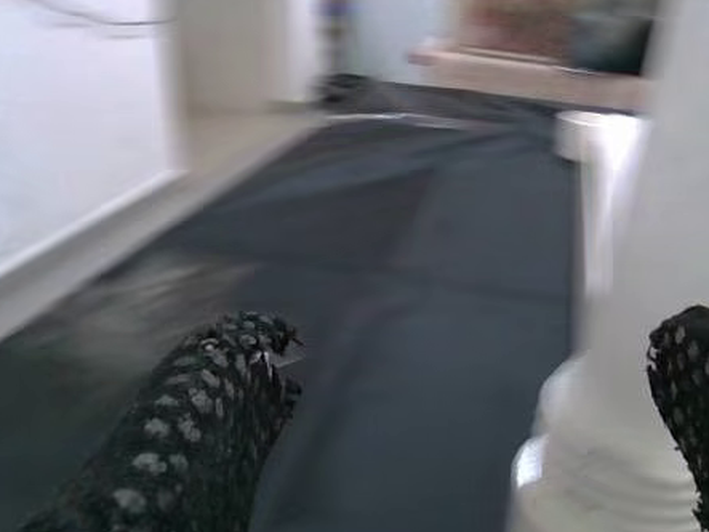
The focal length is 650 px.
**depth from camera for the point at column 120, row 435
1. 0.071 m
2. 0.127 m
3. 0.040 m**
1

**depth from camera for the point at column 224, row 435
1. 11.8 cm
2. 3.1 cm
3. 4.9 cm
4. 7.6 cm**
4

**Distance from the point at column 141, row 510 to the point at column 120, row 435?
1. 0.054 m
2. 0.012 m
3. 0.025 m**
2

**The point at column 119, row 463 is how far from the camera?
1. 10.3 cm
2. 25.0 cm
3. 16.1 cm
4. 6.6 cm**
4

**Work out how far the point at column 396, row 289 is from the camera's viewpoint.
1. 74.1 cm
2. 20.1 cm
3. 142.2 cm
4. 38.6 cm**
4

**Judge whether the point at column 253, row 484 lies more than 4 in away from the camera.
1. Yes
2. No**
2

